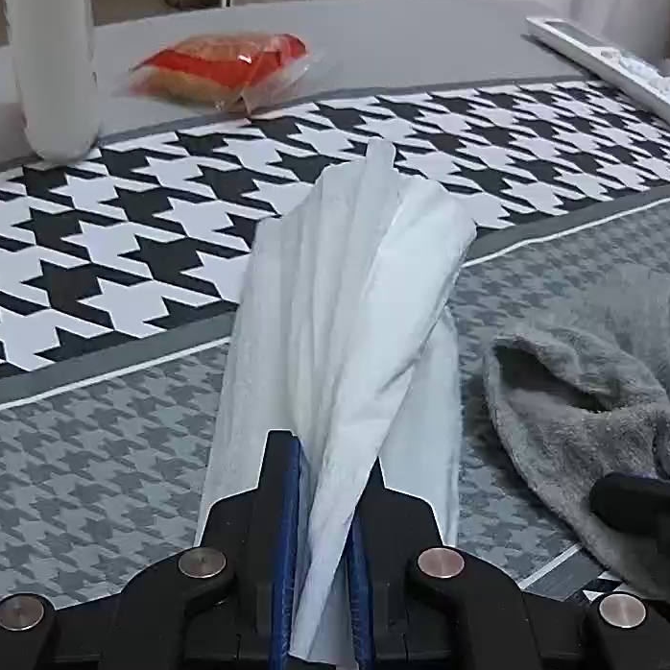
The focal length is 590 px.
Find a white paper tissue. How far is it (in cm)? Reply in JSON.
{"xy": [342, 352], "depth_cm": 11.5}
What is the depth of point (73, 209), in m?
0.214
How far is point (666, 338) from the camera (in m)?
0.167
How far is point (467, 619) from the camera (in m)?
0.066
